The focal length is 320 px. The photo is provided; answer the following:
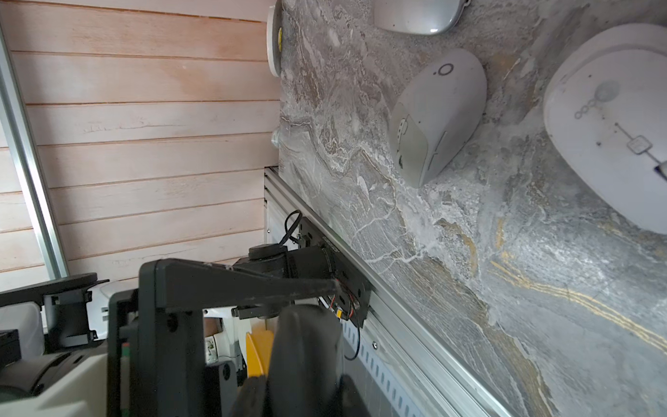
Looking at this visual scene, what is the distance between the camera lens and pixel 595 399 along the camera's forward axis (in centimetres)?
22.1

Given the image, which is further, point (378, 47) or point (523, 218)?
point (378, 47)

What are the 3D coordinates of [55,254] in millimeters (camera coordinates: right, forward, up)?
(-522, 554, -80)

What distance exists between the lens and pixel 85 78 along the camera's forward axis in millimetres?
505

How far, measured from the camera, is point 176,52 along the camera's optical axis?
0.555 m

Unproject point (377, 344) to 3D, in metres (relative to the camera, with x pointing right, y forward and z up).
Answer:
(0.054, 0.429, -0.165)

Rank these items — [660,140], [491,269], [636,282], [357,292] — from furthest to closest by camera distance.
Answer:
[357,292] > [491,269] > [636,282] > [660,140]

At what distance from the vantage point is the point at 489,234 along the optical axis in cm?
26.7

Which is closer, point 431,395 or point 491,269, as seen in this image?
point 491,269

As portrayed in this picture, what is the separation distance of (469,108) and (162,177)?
586 millimetres

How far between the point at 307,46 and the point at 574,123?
387 millimetres

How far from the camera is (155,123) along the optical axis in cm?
58.2

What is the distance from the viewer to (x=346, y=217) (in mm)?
455

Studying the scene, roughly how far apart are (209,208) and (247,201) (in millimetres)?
88

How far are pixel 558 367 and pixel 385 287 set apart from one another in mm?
183

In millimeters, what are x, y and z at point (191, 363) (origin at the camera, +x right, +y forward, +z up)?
(-61, 133, -62)

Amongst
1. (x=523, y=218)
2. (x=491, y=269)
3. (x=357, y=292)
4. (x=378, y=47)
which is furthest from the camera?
(x=357, y=292)

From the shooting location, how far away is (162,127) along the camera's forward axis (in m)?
0.591

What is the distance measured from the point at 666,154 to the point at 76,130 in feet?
2.332

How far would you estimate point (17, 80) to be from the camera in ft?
1.506

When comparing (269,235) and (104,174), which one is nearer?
(104,174)

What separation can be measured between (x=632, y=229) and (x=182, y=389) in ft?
0.783

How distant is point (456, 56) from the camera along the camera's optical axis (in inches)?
10.42
